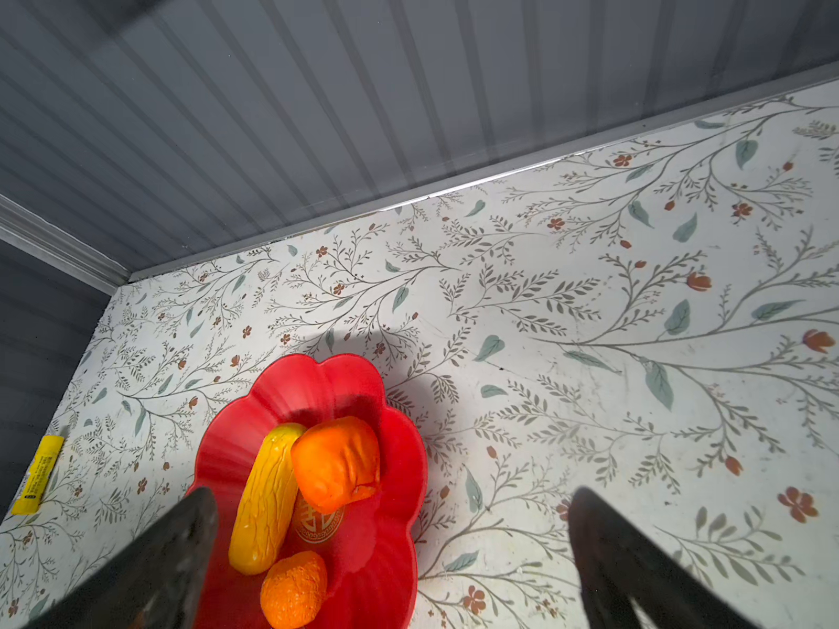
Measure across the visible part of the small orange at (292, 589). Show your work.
Physical size ~ 4.9 cm
Edges: (261, 589), (326, 589)
Size in pixels = 326 - 261 = 65 px
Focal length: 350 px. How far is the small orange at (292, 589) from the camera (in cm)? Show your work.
Depth = focal length * physical size / size in pixels = 350 * 4.9 / 65 = 26.4 cm
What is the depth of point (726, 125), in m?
0.333
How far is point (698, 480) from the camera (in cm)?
23.4
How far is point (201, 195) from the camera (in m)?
0.553
